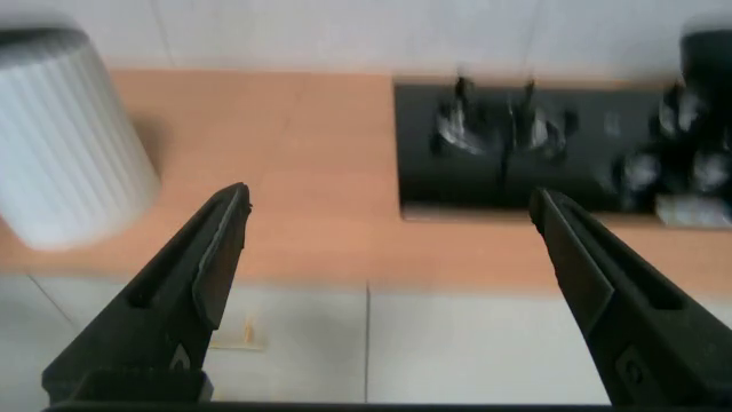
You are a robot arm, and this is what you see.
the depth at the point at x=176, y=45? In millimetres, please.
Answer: Approximately 850 millimetres.
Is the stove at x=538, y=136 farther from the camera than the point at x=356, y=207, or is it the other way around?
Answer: I think the stove at x=538, y=136.
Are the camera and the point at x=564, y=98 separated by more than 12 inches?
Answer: yes
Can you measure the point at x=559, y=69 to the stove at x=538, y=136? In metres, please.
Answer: I get 0.390 metres.
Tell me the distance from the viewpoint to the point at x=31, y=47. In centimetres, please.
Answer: 32.3 centimetres or so.
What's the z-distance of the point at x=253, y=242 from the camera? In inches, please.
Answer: It's 16.6 inches away.
